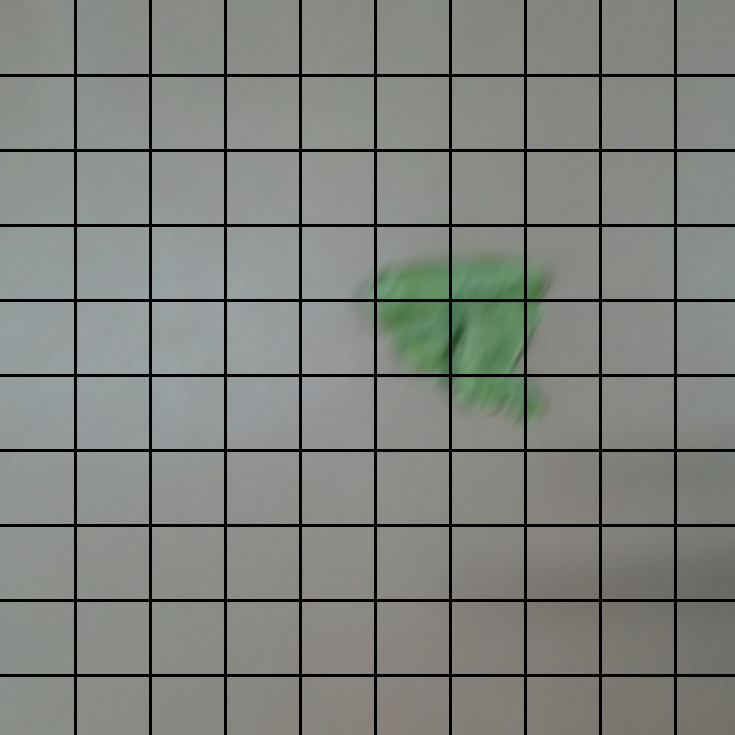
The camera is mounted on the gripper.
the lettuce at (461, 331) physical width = 3.9 in
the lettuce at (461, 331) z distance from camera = 22.3 in
